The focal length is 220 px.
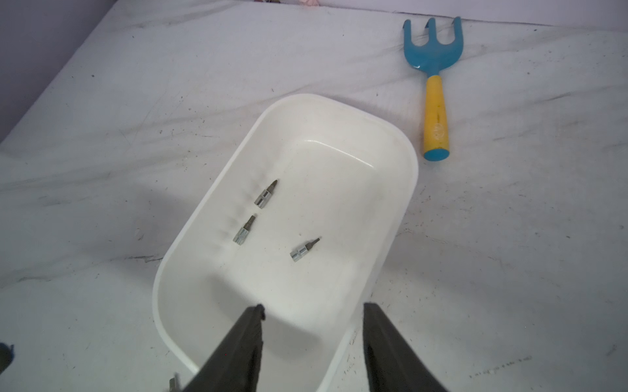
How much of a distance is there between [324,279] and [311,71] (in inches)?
10.77

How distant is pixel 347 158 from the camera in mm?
268

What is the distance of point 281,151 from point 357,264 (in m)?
0.15

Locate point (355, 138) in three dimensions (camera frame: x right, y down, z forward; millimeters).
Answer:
(51, -56, 248)

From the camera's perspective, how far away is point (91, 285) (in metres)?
0.27

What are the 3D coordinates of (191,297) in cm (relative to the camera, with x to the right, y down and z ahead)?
(-11.7, 9.8, 21.7)

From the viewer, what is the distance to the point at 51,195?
0.32 metres

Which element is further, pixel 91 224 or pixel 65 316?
pixel 91 224

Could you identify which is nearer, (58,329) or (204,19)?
(58,329)

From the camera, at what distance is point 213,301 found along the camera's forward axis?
235 millimetres

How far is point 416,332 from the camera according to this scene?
0.20m

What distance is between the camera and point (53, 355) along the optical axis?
24.4cm

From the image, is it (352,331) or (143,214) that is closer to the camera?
(352,331)

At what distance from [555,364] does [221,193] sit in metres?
0.33

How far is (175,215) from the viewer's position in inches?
11.10

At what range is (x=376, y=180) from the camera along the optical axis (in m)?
0.25

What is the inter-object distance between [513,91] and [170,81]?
0.50 metres
